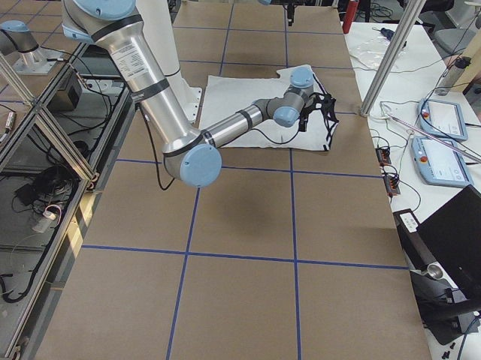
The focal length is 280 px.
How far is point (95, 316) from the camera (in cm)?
90.4
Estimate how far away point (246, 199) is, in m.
1.153
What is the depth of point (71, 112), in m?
2.473
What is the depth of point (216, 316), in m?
0.903
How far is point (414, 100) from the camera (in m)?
1.678
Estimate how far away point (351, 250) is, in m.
1.031
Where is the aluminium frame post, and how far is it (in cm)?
(391, 55), 115.8 cm
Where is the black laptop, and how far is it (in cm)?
(443, 251), 93.3 cm
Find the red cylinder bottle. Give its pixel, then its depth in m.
(351, 12), 1.998 m
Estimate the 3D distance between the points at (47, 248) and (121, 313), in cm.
120.0
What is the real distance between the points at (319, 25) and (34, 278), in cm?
248.0
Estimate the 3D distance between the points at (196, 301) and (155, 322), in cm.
14.0
